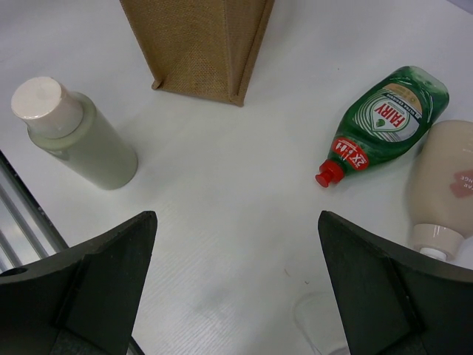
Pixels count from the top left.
The bag located at x=199, y=44, left of the hand or right of it?
Answer:
left
Tell me how much farther the gripper must advance to line up with the matte green bottle located at x=68, y=127. Measure in centimeters. No need to be exact.
Answer:
13 cm
Test item: indicate whether the cream cylinder located at x=440, y=188 is located left or right of the gripper.
Answer:
right
In the direction the fingers point, how far is the bag located at x=199, y=44 ahead of the jaws (centimeters)? No need to be exact.
Answer:
28 cm
The gripper needs to line up with the matte green bottle located at x=68, y=127; what side-to-side move does that take (centimeters)? No need to be exact.
Answer:
left: 16 cm
How far forward, along the gripper's axis, is the cream cylinder located at x=440, y=188 from the tips of the jaws (centimeters)? No need to be exact.
Answer:
11 cm
